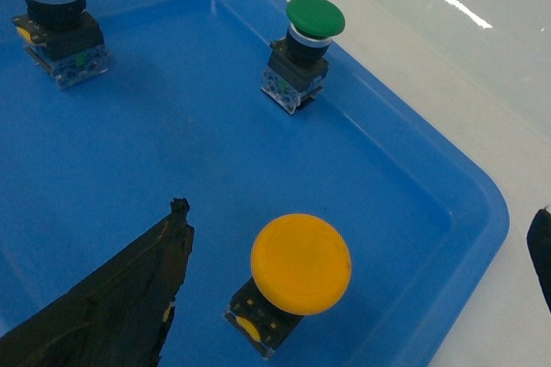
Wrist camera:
### When a scanner sweeps this picture from top to bottom, does it reach the yellow button at <301, 257> earlier than the green button at <314, 17>?
no

### With only the camera's flash lighting them and equally reflective surfaces, which should I tell someone will look dimmer, the green button at <314, 17> or the yellow button at <301, 257>?
the green button

### Were the two exactly the same model, which would appear tinier in this gripper's view, the yellow button at <301, 257> or the green button at <314, 17>?
the green button

